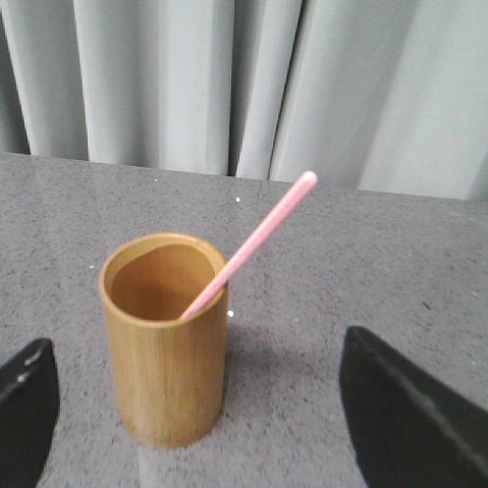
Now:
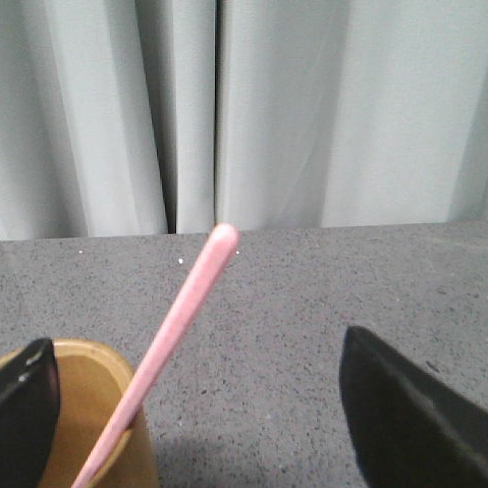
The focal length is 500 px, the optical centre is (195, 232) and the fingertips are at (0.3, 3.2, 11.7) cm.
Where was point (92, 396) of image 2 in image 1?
[188, 273]
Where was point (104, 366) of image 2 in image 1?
[204, 254]
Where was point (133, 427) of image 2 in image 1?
[225, 289]
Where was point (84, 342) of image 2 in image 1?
[190, 237]
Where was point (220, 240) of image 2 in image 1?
[307, 179]
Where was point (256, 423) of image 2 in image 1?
[285, 322]
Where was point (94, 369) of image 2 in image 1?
[195, 255]
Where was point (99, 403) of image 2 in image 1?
[192, 279]
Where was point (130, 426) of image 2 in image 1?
[225, 287]
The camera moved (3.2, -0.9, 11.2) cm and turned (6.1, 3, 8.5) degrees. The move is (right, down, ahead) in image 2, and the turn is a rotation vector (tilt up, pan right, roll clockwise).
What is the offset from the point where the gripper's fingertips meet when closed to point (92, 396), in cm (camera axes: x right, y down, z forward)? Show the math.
Same point in image 1: (188, 273)
Lens distortion: small
With the camera's turn undone = (188, 273) rotated by (-6.1, -3, -8.5) degrees = (172, 330)
Shift in x = 172 − 92 = 80 px
Pixels from centre = 172 − 195 = -23 px
Depth = (focal length × move right − pixels from centre × move ahead) ÷ shift = (500 × 3.2 − (-23) × 11.2) ÷ 80 = (1600 − (-257.6)) ÷ 80 = 1857.6 ÷ 80 = 23.2 cm
Right of the camera = (x − centre x) × depth ÷ focal length = (92 − 195) × 23.2 ÷ 500 = -4.8 cm
Down from the camera = (y − centre y) × depth ÷ focal length = (396 − 232) × 23.2 ÷ 500 = 7.6 cm
Offset = (right, down, depth) − fingertips = (-4.8, 7.6, 23.2) − (0.3, 3.2, 11.7) = (-5.1, 4.4, 11.5) cm
Between the fingers? no
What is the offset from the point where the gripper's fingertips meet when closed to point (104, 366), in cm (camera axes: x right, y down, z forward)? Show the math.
Same point in image 1: (204, 254)
Lens distortion: small
With the camera's turn undone = (204, 254) rotated by (-6.1, -3, -8.5) degrees = (185, 308)
Shift in x = 185 − 104 = 81 px
Pixels from centre = 185 − 195 = -10 px
Depth = (focal length × move right − pixels from centre × move ahead) ÷ shift = (500 × 3.2 − (-10) × 11.2) ÷ 81 = (1600 − (-112)) ÷ 81 = 1712 ÷ 81 = 21.1 cm
Right of the camera = (x − centre x) × depth ÷ focal length = (104 − 195) × 21.1 ÷ 500 = -3.8 cm
Down from the camera = (y − centre y) × depth ÷ focal length = (366 − 232) × 21.1 ÷ 500 = 5.7 cm
Offset = (right, down, depth) − fingertips = (-3.8, 5.7, 21.1) − (0.3, 3.2, 11.7) = (-4.1, 2.5, 9.4) cm
Between the fingers? no
